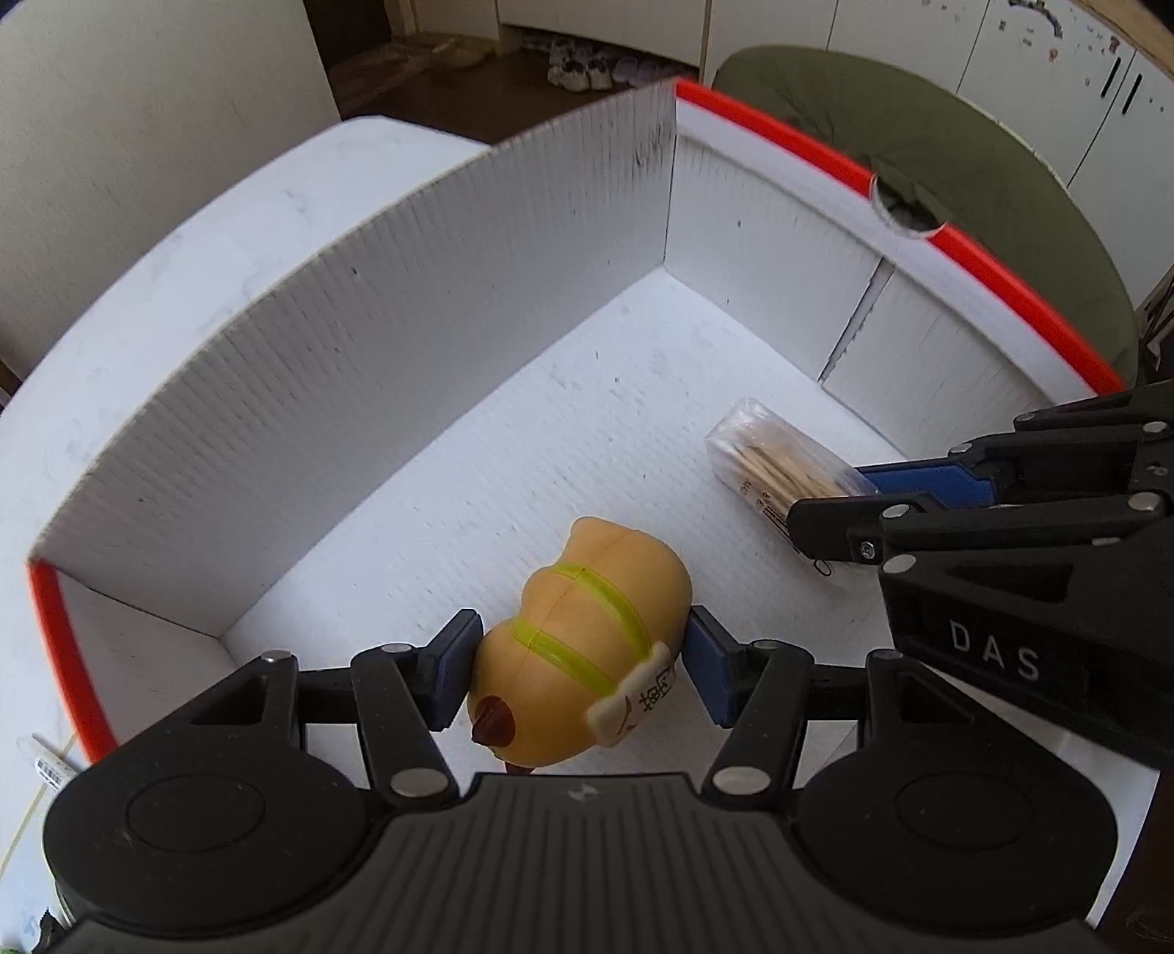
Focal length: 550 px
Prompt: Give your best guess for how wide the tan squishy toy is.
A. 21 millimetres B. 42 millimetres
Response: B

